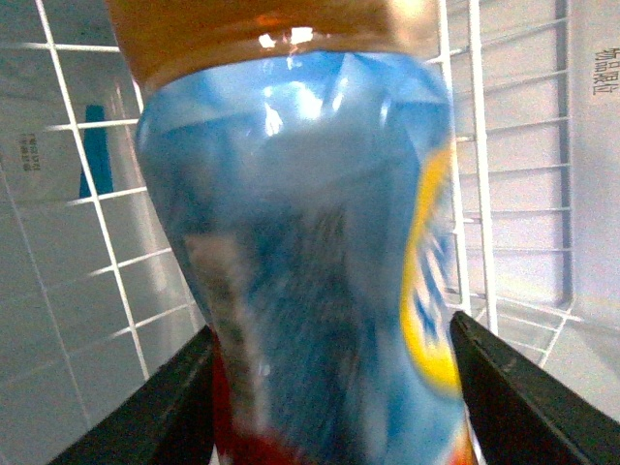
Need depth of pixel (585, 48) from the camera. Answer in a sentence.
Pixel (585, 48) appears at a camera distance of 29 cm.

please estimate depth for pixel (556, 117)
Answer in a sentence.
The camera is separated from pixel (556, 117) by 31 cm.

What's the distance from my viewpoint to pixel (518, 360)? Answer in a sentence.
Looking through the camera, pixel (518, 360) is about 8 cm away.

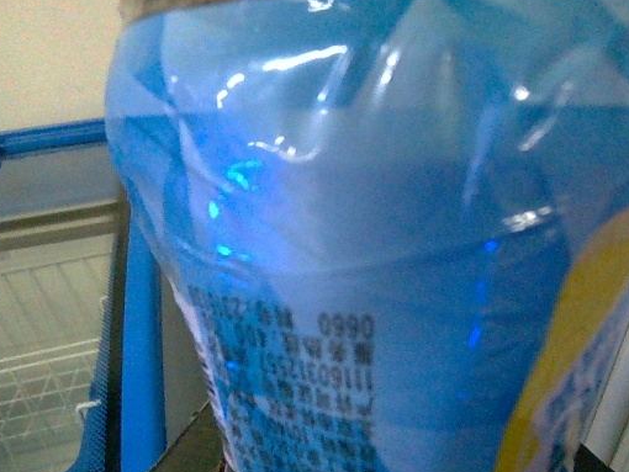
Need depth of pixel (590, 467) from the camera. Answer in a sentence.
Pixel (590, 467) appears at a camera distance of 7 cm.

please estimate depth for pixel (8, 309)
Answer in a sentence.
The camera is separated from pixel (8, 309) by 66 cm.

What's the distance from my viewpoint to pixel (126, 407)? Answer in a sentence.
Looking through the camera, pixel (126, 407) is about 33 cm away.

